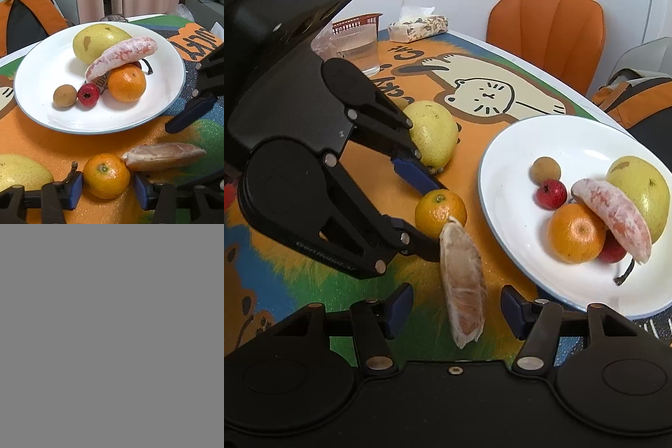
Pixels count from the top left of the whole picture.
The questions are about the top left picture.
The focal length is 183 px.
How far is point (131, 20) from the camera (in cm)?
33.8
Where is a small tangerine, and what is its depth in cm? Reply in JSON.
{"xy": [106, 175], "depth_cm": 14.0}
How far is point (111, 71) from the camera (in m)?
0.189
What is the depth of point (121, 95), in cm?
18.7
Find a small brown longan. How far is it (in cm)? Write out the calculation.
Pixel: (65, 96)
Opposite edges: (64, 84), (64, 107)
Apparent size = 107 - 84 = 23 px
Real size ≈ 2.6 cm
Depth = focal length · real size / apparent size = 183 · 2.6 / 23 = 20.7 cm
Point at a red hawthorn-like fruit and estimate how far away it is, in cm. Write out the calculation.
Pixel: (88, 94)
Opposite edges: (82, 104), (95, 85)
Apparent size = √((95 - 82)² + (104 - 85)²) = 23 px
Real size ≈ 2.6 cm
Depth = focal length · real size / apparent size = 183 · 2.6 / 23 = 20.7 cm
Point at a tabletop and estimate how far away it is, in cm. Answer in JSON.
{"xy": [52, 145], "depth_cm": 19.5}
